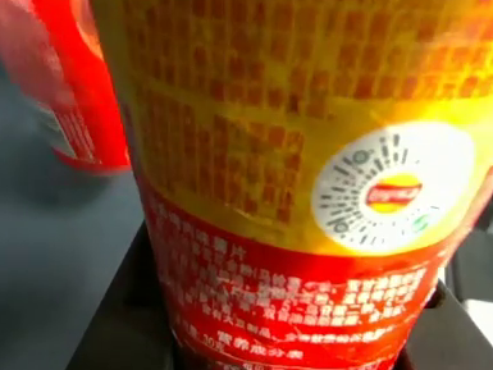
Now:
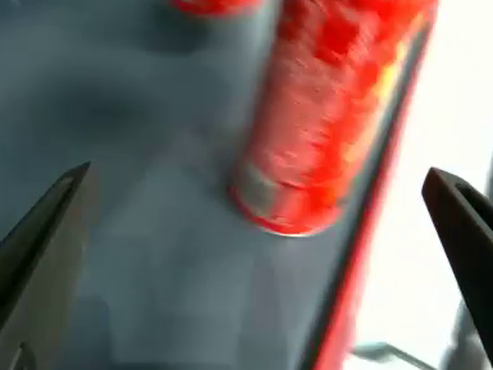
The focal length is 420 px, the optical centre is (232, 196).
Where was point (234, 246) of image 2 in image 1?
out of view
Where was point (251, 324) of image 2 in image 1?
out of view
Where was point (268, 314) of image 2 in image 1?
out of view
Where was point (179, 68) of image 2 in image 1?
[75, 241]
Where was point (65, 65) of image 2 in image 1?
out of view
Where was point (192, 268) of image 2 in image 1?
out of view
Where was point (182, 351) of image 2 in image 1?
out of view
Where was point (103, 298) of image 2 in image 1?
out of view
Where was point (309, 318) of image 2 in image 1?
out of view
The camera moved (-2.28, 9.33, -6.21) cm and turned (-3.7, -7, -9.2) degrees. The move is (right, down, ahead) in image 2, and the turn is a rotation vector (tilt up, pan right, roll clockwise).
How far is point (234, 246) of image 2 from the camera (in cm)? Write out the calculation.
Same point in image 1: out of view, so can't triangulate
Depth ≈ 23.3 cm
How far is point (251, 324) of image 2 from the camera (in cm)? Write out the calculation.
Same point in image 1: out of view, so can't triangulate
Depth ≈ 21.0 cm
